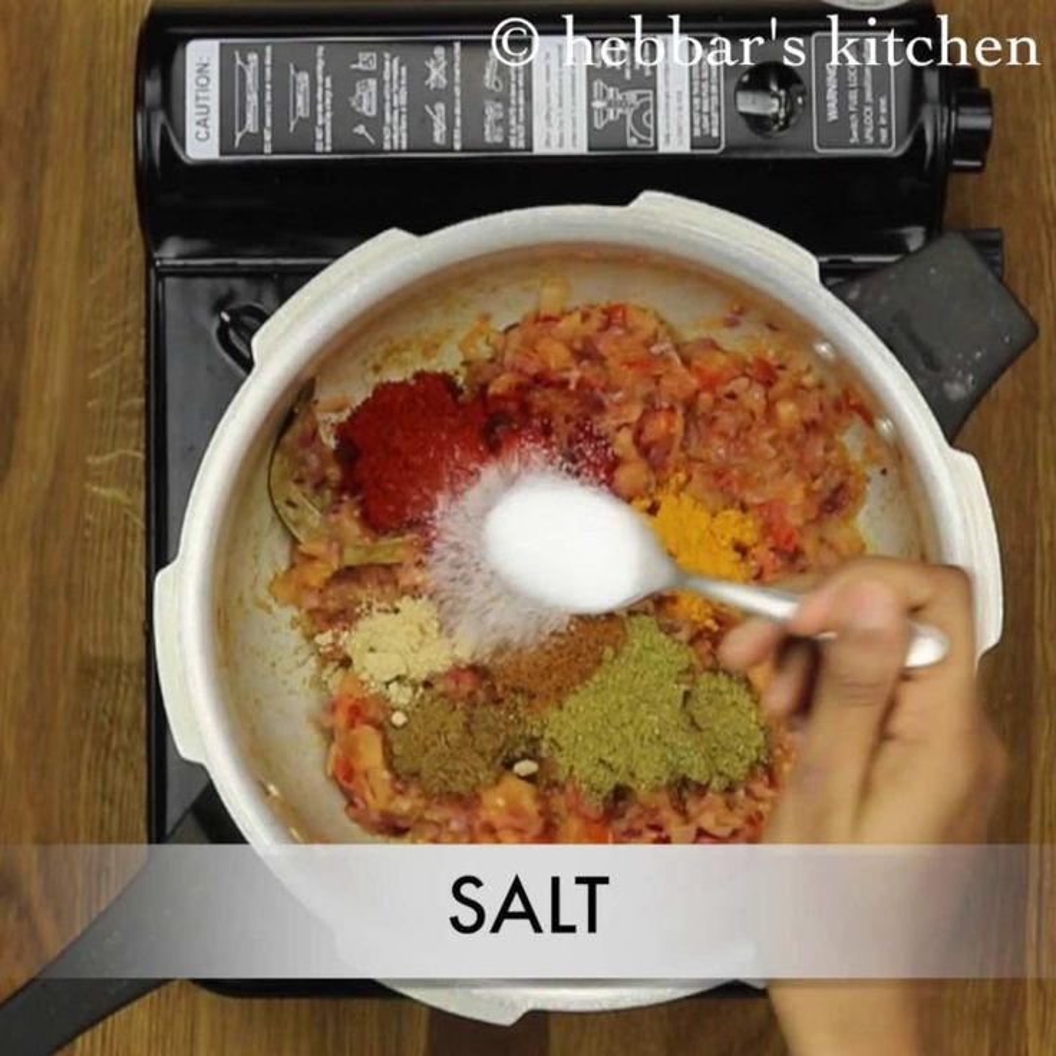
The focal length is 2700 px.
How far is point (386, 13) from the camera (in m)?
0.780
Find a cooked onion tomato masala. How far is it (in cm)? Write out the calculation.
Position in the image: (591, 675)
Edges: (350, 817), (789, 335)
Span in the image = √((789 − 350)² + (817 − 335)²) = 652 px
Physical span ≈ 18.7 cm
Depth = focal length × physical span / span in the image = 2700 × 18.7 / 652 = 77.4 cm
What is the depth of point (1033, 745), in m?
0.823
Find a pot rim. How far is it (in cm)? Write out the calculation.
Position in the image: (452, 254)
Edges: (177, 558), (814, 277)
Span in the image = √((814 − 177)² + (558 − 277)²) = 696 px
Physical span ≈ 19.0 cm
Depth = focal length × physical span / span in the image = 2700 × 19.0 / 696 = 73.7 cm
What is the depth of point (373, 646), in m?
0.773
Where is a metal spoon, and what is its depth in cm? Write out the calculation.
Position in the image: (619, 560)
Edges: (485, 521), (946, 654)
Span in the image = √((946 − 485)² + (654 − 521)²) = 480 px
Physical span ≈ 13.3 cm
Depth = focal length × physical span / span in the image = 2700 × 13.3 / 480 = 74.8 cm
